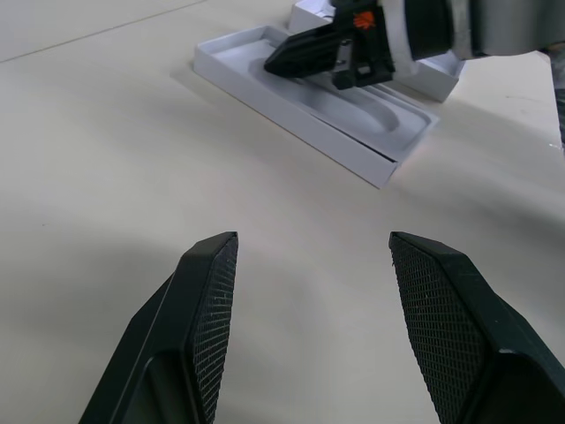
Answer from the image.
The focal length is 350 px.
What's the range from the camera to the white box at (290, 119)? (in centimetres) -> 23.5
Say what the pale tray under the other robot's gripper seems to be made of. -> Cardboard or plastic
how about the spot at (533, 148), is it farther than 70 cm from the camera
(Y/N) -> N
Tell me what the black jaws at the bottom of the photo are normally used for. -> They are used for gripping and holding objects.
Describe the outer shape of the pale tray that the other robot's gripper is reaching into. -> Rectangular and shallow
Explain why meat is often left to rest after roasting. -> Resting helps the meat keep its juices when it is cut.
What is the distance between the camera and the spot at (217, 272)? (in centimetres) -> 7.7
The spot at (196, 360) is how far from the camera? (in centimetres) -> 6.1
